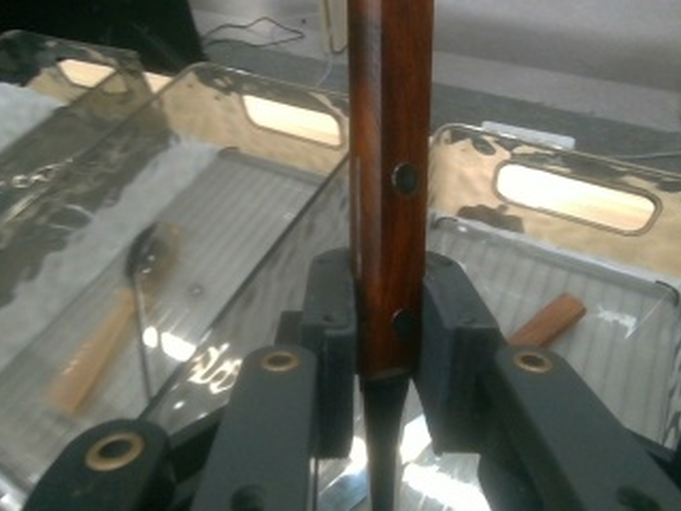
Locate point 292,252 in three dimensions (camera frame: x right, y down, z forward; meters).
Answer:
(-0.024, -0.002, 0.233)

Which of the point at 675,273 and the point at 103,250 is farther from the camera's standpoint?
the point at 103,250

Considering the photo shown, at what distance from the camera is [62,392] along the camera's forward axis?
9.97 inches

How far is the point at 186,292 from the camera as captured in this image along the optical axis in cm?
29.9

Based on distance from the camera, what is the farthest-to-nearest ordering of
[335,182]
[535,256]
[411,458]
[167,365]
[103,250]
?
[103,250] > [535,256] > [167,365] > [335,182] > [411,458]

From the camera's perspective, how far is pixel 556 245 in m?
0.289

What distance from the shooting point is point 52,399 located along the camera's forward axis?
0.260m

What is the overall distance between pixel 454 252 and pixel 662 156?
130.9 centimetres

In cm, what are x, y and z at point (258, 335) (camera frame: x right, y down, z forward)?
(-4.1, 4.0, 23.1)

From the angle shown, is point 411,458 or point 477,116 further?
point 477,116

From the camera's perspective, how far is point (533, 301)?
27.1 cm

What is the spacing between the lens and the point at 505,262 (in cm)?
29.0

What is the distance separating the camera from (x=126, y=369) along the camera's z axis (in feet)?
0.882

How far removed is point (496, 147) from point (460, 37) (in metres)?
1.730

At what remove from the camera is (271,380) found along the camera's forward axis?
0.209ft

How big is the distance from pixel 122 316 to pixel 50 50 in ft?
0.898

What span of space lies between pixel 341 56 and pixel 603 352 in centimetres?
169.2
